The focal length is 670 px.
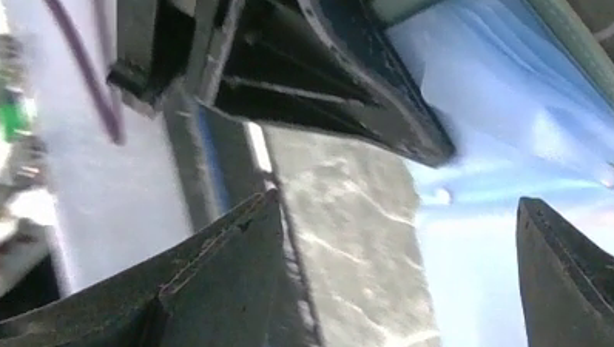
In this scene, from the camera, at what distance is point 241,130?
37.7 cm

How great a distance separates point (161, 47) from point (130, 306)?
109 millimetres

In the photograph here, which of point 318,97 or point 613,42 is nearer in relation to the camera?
point 613,42

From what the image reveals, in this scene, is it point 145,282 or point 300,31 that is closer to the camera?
point 145,282

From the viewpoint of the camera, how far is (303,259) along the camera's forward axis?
34.7 centimetres

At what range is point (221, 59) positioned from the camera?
0.185 meters

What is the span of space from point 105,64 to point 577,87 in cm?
44.3

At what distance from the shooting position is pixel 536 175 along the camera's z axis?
19.2 cm

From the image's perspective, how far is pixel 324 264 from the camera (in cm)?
33.0

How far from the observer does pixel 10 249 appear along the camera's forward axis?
3.615 ft

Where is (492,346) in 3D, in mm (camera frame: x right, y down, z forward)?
(65, 60, 231)

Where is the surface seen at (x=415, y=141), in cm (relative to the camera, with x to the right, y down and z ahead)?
(3.5, -1.0, 21.2)

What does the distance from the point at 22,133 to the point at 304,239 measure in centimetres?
58.4

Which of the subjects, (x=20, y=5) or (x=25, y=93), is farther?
(x=25, y=93)

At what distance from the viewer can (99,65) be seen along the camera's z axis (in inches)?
22.05

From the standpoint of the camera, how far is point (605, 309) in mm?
79

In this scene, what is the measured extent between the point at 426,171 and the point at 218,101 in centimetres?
7.6

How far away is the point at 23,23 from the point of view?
77.8 cm

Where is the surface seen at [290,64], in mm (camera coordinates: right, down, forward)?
(-4, -33, 200)

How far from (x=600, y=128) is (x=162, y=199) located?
37.3cm

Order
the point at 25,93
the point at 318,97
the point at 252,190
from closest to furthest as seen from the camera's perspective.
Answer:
the point at 318,97
the point at 252,190
the point at 25,93

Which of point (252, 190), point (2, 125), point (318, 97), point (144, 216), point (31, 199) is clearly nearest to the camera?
point (318, 97)

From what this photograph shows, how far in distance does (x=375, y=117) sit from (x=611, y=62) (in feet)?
0.242
